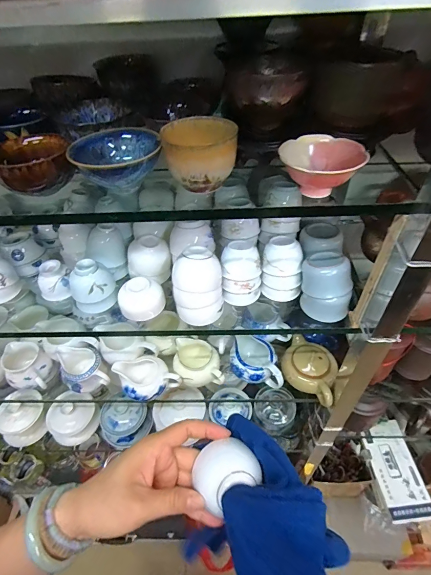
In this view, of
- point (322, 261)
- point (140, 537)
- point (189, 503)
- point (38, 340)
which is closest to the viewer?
point (189, 503)

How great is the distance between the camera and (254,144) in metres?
0.34

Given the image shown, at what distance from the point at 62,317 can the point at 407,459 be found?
0.94 m

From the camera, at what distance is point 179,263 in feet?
1.31

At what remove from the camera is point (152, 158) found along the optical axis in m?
0.30

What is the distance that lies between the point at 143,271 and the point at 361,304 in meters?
0.29

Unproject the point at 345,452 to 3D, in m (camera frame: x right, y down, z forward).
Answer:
(0.329, 0.417, 0.819)

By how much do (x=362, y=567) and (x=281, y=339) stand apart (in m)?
1.17

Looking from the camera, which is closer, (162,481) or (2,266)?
(162,481)

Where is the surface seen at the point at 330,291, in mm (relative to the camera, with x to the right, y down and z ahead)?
(142, 5, 401)

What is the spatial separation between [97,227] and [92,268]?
0.226ft

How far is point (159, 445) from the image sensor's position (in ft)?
0.97

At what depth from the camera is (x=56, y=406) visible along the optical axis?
2.178 feet

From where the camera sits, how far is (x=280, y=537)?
265 millimetres

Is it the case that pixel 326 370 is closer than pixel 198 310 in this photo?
No

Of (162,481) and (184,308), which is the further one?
(184,308)

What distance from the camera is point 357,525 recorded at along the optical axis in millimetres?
845

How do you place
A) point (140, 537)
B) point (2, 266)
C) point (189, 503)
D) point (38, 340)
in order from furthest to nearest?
point (140, 537) > point (38, 340) > point (2, 266) > point (189, 503)

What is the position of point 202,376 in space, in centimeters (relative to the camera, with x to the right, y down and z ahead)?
(-2.1, 15.0, 54.9)

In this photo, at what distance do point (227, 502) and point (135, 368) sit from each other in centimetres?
34.3

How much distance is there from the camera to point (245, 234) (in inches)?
17.53

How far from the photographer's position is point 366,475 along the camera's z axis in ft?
2.65

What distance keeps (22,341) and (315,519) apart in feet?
1.83
